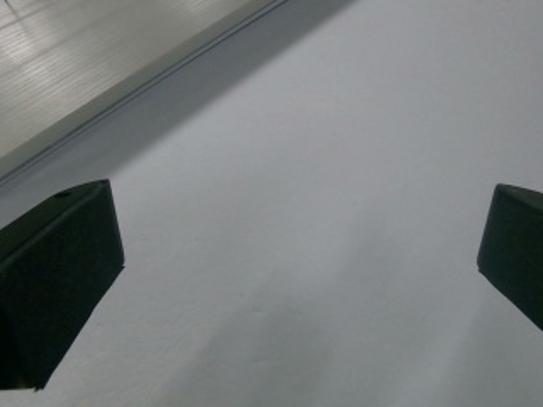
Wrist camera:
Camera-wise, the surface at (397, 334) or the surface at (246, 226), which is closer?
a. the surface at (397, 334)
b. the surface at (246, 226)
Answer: a
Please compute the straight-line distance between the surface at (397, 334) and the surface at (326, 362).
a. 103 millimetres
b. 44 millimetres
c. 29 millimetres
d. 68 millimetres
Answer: c
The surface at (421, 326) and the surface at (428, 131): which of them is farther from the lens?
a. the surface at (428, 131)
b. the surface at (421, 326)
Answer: a
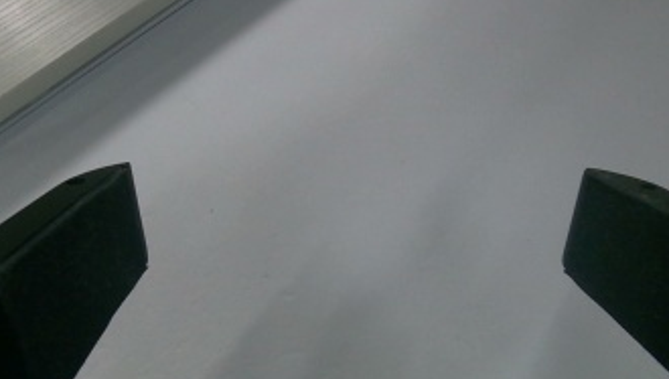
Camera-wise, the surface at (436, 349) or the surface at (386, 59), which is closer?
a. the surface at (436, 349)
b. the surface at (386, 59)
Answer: a
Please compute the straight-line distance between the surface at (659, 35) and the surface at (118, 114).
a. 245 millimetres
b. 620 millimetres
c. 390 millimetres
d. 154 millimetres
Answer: a
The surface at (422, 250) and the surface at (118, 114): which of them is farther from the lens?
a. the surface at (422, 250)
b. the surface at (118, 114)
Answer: b
